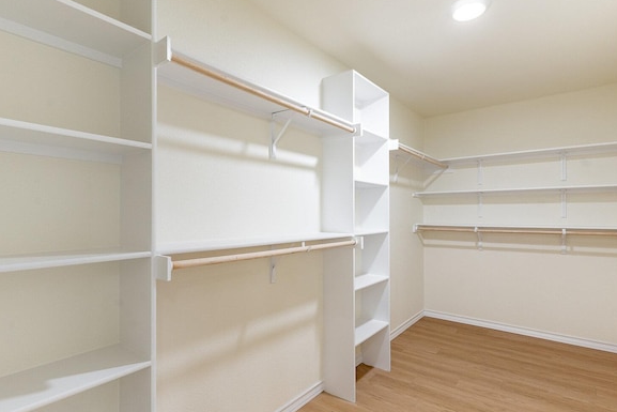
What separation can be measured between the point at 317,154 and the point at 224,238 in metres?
0.98

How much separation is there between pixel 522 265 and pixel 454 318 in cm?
96

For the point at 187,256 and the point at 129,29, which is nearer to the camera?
the point at 129,29

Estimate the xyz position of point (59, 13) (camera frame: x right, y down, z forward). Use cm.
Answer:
(-76, -58, 103)

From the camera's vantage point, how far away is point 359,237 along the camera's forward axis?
7.69 ft

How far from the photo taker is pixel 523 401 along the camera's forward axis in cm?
232

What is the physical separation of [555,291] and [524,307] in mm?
338

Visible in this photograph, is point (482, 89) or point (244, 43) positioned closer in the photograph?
point (244, 43)

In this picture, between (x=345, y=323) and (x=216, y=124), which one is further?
(x=345, y=323)

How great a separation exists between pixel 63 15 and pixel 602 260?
14.2 ft

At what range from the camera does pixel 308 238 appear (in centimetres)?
192

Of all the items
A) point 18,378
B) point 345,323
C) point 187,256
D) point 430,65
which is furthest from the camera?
point 430,65

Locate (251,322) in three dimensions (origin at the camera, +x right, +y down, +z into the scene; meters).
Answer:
(-0.33, 0.67, 1.91)

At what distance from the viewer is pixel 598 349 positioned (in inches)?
127

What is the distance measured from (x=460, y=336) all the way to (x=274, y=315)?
2422mm

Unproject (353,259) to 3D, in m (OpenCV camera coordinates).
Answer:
(0.31, 0.37, 2.32)

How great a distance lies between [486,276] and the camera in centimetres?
382

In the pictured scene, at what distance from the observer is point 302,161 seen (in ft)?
7.45

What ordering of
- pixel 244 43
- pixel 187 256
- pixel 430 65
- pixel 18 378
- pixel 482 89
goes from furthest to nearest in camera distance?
pixel 482 89, pixel 430 65, pixel 244 43, pixel 187 256, pixel 18 378

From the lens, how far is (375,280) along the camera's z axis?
2.64 meters

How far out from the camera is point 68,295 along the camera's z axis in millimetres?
1182

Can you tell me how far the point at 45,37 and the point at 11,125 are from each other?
1.50 ft

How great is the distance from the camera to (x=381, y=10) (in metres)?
2.05
